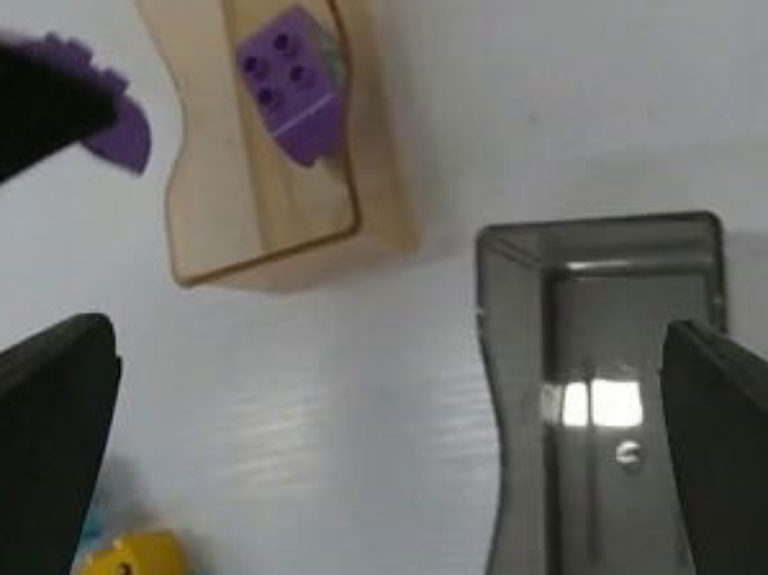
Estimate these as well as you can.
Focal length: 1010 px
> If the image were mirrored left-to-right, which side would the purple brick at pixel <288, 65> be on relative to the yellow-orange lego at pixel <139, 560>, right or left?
Left.
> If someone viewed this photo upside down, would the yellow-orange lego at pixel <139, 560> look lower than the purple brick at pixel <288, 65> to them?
No.
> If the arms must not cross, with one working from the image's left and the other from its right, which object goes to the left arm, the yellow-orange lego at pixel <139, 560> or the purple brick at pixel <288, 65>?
The yellow-orange lego.
